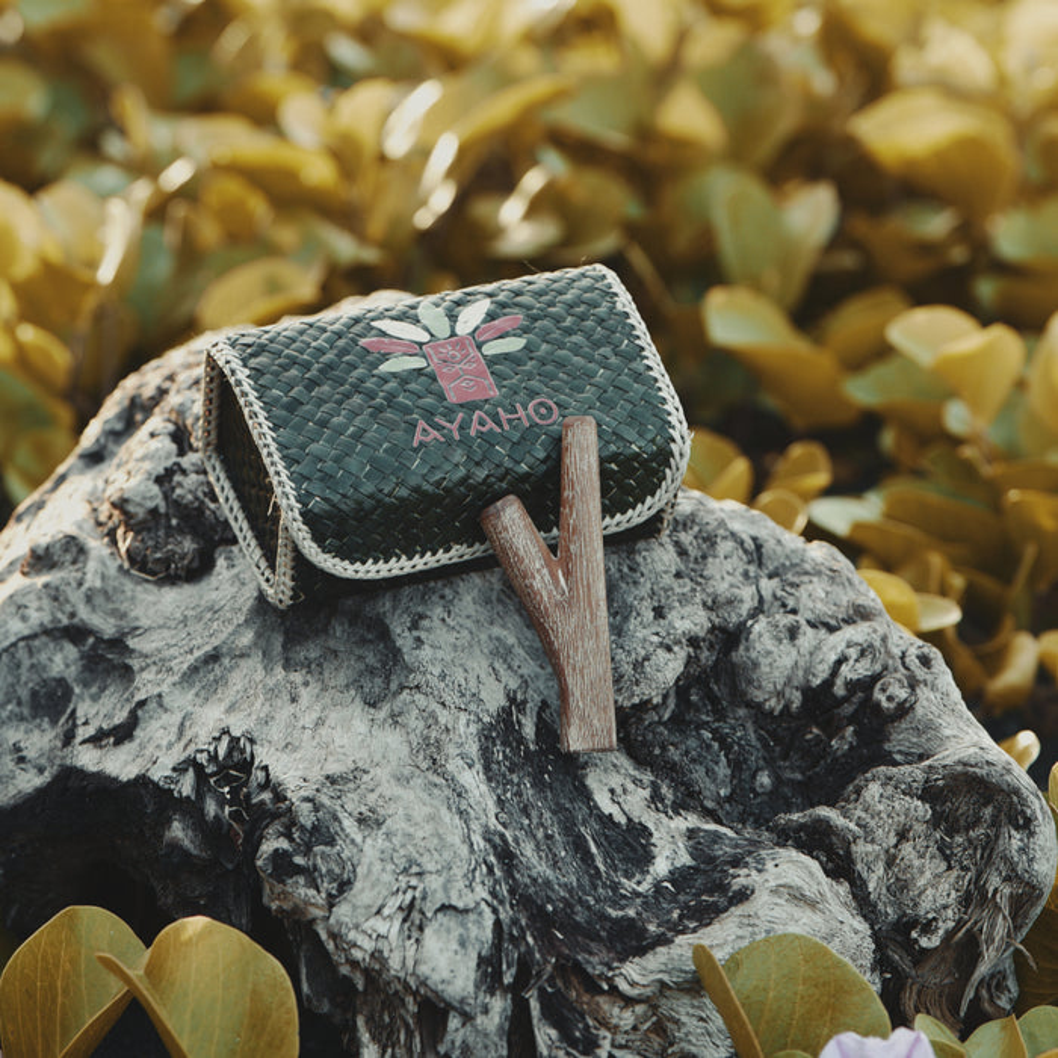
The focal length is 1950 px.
physical length of the forked wooden stick: 4 inches
real length of the woven pouch seen at <434, 428>: 6 inches
